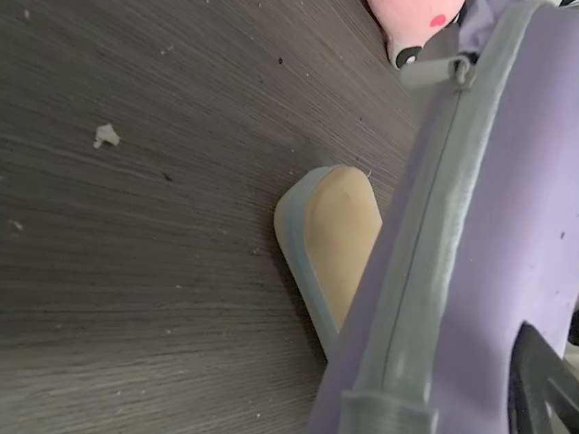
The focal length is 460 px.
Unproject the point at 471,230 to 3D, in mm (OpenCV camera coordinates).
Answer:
(44, 3, 104)

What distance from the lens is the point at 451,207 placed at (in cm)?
9.9

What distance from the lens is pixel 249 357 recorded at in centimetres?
26.5

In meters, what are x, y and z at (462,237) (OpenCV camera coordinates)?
(0.041, 0.005, 0.103)

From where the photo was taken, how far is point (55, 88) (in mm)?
199

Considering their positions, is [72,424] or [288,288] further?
[288,288]

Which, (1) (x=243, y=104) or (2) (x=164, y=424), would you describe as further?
(1) (x=243, y=104)

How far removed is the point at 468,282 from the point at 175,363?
6.42 inches

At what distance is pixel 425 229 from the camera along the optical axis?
0.322 ft

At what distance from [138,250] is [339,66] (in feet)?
0.75

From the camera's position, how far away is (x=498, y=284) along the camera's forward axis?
0.10 meters

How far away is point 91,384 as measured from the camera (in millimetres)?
196

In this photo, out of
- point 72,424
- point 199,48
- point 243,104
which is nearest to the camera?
point 72,424

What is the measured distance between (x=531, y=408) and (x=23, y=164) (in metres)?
0.18

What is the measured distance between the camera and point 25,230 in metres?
0.18

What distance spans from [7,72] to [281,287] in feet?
0.53

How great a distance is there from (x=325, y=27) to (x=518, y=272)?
298 millimetres

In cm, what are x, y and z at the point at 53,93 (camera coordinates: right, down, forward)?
(-8.2, -4.1, 19.8)

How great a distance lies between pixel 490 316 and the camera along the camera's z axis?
0.333ft

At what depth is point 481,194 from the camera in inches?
4.20

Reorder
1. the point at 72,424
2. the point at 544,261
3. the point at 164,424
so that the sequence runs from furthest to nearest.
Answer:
the point at 164,424
the point at 72,424
the point at 544,261

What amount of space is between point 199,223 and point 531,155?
0.17 meters

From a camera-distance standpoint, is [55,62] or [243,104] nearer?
[55,62]
